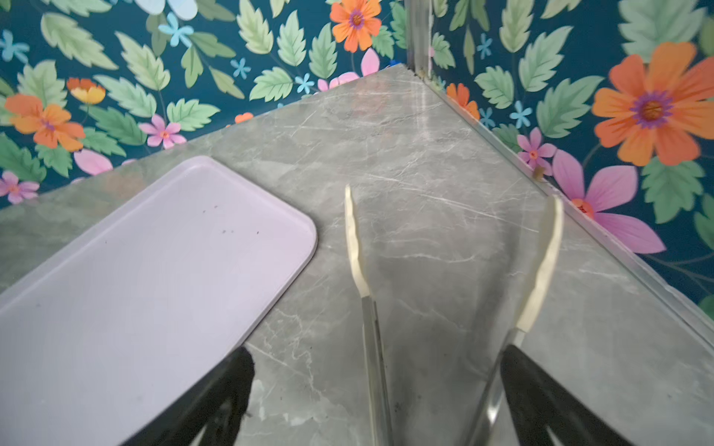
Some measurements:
farthest of the point at (x=482, y=66) and the point at (x=375, y=60):
point at (x=375, y=60)
measured depth of the point at (x=427, y=313) (m):
0.198
depth difference (the point at (x=298, y=54) farther than the point at (x=391, y=174)) (m):
0.121
the point at (x=432, y=304) distance to camera (m):
0.201
the point at (x=657, y=283) z-depth (m):
0.227
